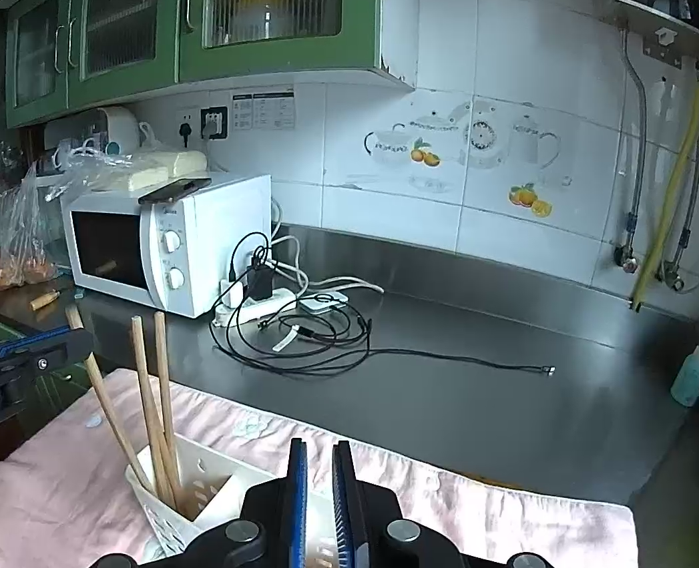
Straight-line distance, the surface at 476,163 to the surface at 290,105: 17.5in.
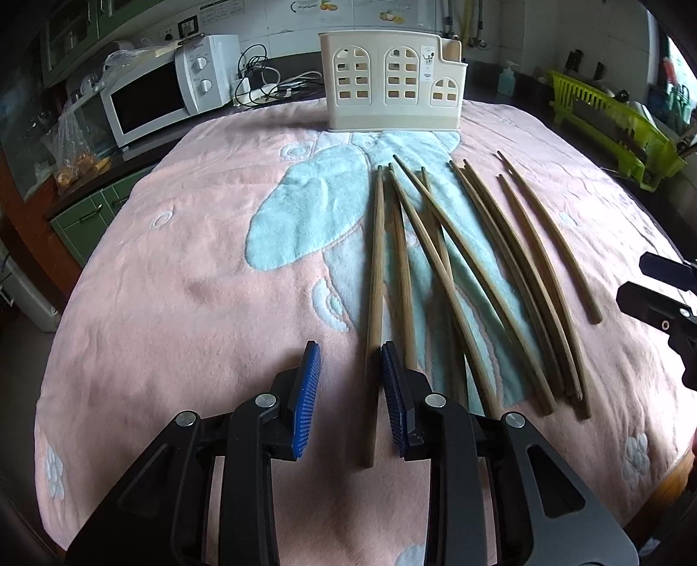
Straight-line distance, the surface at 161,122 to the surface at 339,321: 34.4in.
